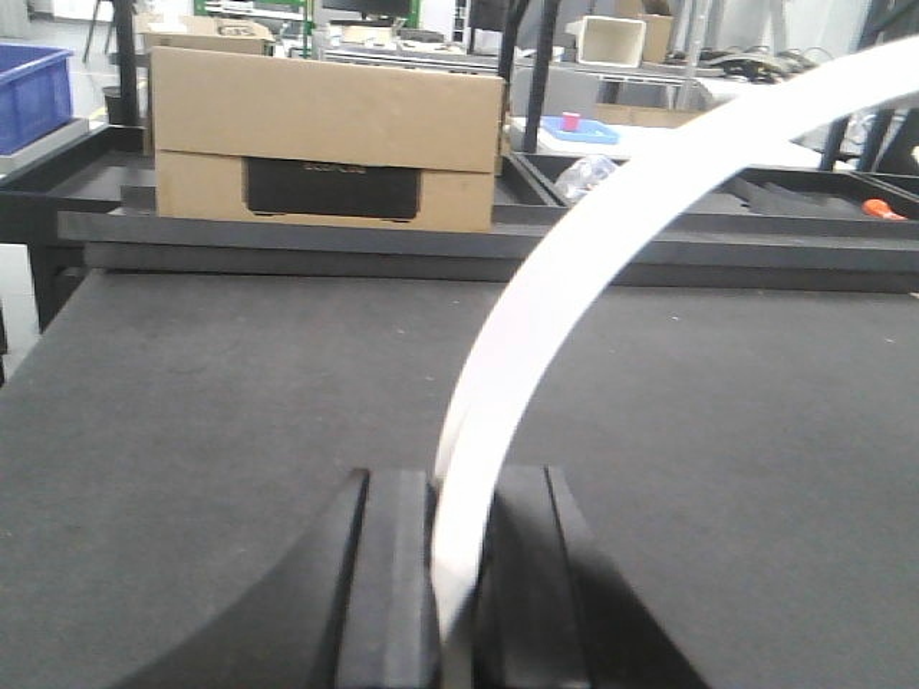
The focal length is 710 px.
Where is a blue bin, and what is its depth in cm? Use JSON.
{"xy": [36, 106], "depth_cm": 156.2}
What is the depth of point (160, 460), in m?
0.63
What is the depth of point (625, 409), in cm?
78.9
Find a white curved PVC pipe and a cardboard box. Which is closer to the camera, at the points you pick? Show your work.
White curved PVC pipe: at (618, 218), depth ≈ 9.4 cm
Cardboard box: at (269, 139), depth ≈ 98.0 cm
Depths: 9.4 < 98.0
Closer: white curved PVC pipe
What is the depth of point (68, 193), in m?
1.41
